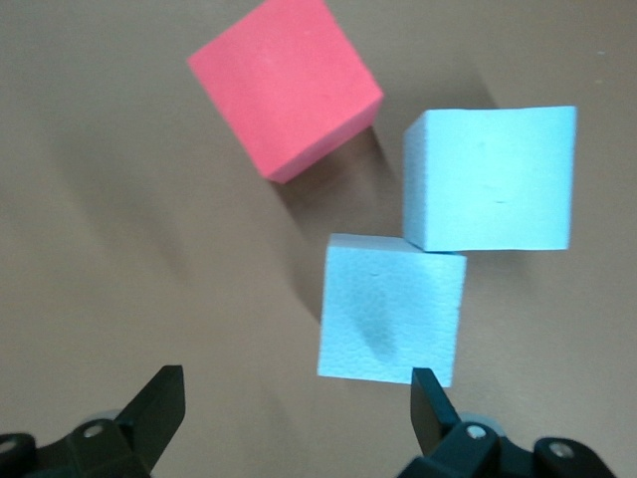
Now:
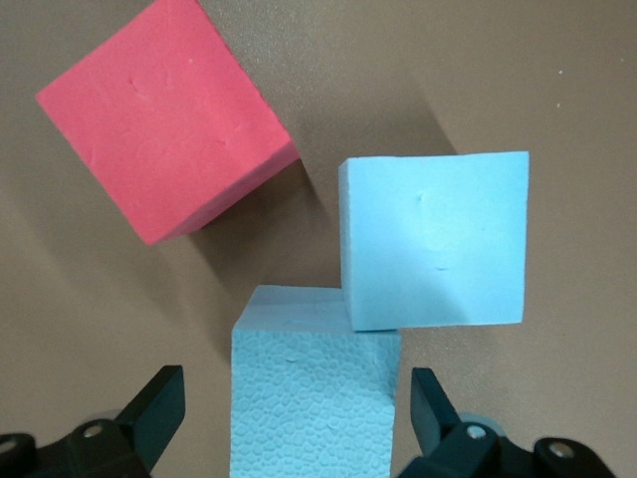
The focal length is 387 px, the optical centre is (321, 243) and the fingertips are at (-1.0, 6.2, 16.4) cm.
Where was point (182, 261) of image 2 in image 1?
[269, 212]
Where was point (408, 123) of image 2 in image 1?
[465, 96]
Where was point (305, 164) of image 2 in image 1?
[375, 131]
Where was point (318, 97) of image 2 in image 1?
[391, 76]
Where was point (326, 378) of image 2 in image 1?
[401, 290]
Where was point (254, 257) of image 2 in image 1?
[329, 210]
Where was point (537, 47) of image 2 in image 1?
[579, 31]
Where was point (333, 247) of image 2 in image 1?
[396, 202]
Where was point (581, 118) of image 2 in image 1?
[617, 91]
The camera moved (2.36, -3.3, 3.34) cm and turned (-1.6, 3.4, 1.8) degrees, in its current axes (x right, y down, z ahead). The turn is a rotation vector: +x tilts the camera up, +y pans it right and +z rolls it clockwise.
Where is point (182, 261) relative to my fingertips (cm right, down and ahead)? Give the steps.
In image 1: (269, 212)
Lens distortion: small
Corrected for the turn = (269, 212) rotated by (1.6, -3.4, -1.8) degrees = (244, 203)
Parallax in x = 244 - 182 = 62 px
Pixels from centre = 244 - 321 = -77 px
Depth = (focal length * move right - pixels from centre * move ahead) / parallax = (387 * 2.36 - (-77) * 3.34) / 62 = (913.32 - (-257.18)) / 62 = 1170.5 / 62 = 18.9 cm
Right of the camera = (x - centre x) * depth / focal length = (182 - 321) * 18.9 / 387 = -6.8 cm
Down from the camera = (y - centre y) * depth / focal length = (261 - 243) * 18.9 / 387 = 0.9 cm
From the fingertips = (right, down, depth) - fingertips = (-6.8, 0.9, 18.9) - (-1.0, 6.2, 16.4) = (-5.8, -5.3, 2.5) cm
If I closed now, would that point be between the fingertips? no
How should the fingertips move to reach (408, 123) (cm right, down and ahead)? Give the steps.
In image 1: (465, 96)
Lens distortion: small
Corrected for the turn = (465, 96) rotated by (1.6, -3.4, -1.8) degrees = (436, 82)
Parallax in y = 82 - 123 = -41 px
Pixels from centre = 82 - 243 = -161 px
Depth = (focal length * move down - pixels from centre * move ahead) / parallax = (387 * (-3.3) - (-161) * 3.34) / (-41) = (-1277.1 - (-537.74)) / (-41) = -739.36 / (-41) = 18.0 cm
Right of the camera = (x - centre x) * depth / focal length = (408 - 321) * 18.0 / 387 = 4.0 cm
Down from the camera = (y - centre y) * depth / focal length = (123 - 243) * 18.0 / 387 = -5.6 cm
From the fingertips = (right, down, depth) - fingertips = (4.0, -5.6, 18.0) - (-1.0, 6.2, 16.4) = (5.0, -11.8, 1.6) cm
If I closed now, would that point be between the fingertips? no
